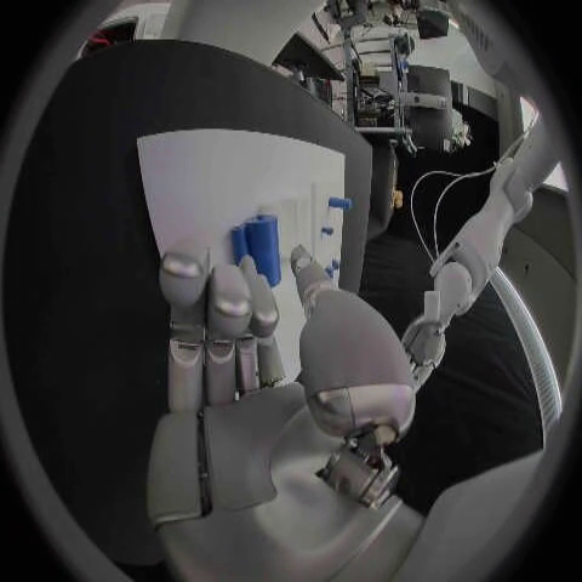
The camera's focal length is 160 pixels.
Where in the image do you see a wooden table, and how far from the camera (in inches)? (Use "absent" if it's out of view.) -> absent
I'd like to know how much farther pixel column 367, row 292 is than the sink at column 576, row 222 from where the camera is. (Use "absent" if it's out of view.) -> absent
